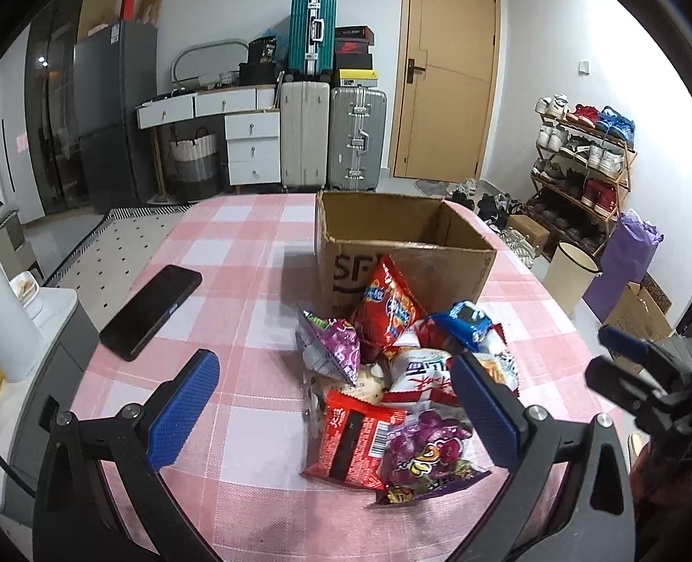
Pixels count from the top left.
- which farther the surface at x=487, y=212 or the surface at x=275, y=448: surface at x=487, y=212
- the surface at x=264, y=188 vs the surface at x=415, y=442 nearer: surface at x=415, y=442
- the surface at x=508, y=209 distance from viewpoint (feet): 7
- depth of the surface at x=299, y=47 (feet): 5
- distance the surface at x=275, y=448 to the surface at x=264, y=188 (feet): 7
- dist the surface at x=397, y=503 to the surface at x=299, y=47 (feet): 8
